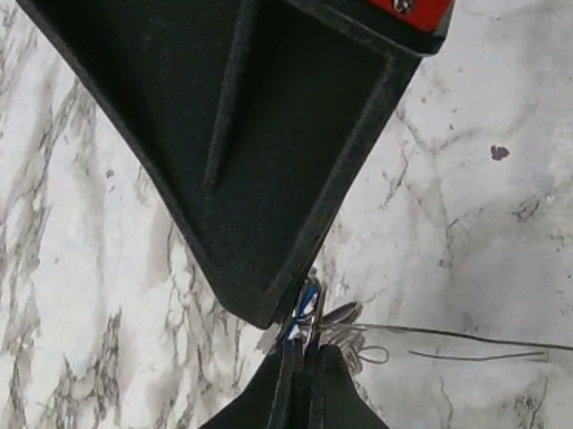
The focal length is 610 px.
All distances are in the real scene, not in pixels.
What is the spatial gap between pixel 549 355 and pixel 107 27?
22.4 centimetres

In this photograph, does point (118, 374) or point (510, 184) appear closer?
point (510, 184)

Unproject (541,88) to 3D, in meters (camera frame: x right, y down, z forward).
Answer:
(0.124, -0.061, 0.292)

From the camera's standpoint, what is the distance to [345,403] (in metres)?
0.101

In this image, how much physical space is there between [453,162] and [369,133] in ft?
0.737

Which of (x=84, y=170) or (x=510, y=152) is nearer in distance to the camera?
(x=510, y=152)

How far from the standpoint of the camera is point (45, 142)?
50.0cm

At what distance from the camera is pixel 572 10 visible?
0.970 feet

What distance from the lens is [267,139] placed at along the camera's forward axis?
4.24 inches

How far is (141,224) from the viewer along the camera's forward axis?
1.357 ft

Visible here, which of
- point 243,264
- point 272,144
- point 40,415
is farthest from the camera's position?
point 40,415

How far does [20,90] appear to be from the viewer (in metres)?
0.543

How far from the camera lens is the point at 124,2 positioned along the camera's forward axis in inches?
4.06

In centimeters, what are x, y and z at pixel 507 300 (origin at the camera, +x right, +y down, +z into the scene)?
(10.2, 3.9, 26.9)

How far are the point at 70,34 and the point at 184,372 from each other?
0.280 metres

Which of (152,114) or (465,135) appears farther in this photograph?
(465,135)

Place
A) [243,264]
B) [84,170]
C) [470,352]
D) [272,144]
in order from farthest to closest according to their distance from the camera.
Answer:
[84,170] → [470,352] → [243,264] → [272,144]

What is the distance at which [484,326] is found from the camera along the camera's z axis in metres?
0.271

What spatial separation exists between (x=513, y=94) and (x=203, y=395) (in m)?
0.234

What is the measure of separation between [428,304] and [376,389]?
0.162ft

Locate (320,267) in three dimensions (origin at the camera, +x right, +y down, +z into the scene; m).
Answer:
(0.019, 0.029, 0.329)

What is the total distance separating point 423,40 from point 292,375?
0.073 meters

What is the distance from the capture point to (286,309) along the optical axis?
0.138 meters
